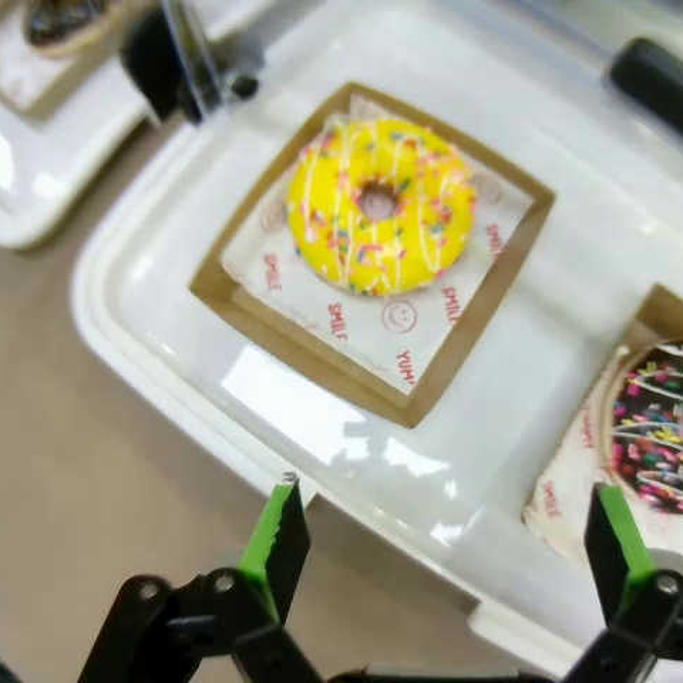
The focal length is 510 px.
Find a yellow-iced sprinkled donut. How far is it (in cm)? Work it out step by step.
Position in the image: (382, 199)
Edge pixels: (289, 207), (473, 207)
Size in the image = 473 - 289 = 184 px
Physical size ≈ 8.9 cm
Distance = focal length · physical size / size in the image = 510 · 8.9 / 184 = 24.7 cm
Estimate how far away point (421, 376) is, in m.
0.255
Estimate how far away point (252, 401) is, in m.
0.249
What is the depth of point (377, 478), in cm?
25.1
